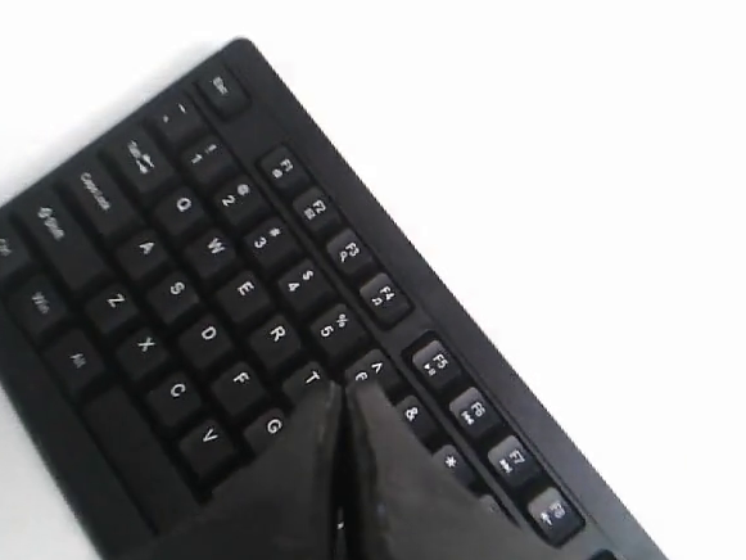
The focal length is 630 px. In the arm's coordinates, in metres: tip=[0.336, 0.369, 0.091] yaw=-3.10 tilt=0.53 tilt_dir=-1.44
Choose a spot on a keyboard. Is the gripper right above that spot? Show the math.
Keyboard: at (204, 269)
Where the gripper would land: (348, 427)
Error right in the picture ≈ -0.050 m
Error up in the picture ≈ 0.053 m
Picture right, in the arm's axes = (cos(yaw), sin(yaw)) = (cos(-3.10), sin(-3.10)) = (-0.999, -0.042)
Picture up, in the arm's axes = (-sin(yaw), cos(yaw)) = (0.042, -0.999)
Move = error right × picture right + error up × picture up = -0.050 × (-0.999, -0.042) + 0.053 × (0.042, -0.999) = (0.052, -0.051) m
New position = tip + move = (0.336, 0.369) + (0.052, -0.051) = (0.388, 0.318) m
Length of the move = √(0.052² + (-0.051)²) = 0.073 m
Lined up (within 0.02 m)? 0.073 ≥ 0.02, so no
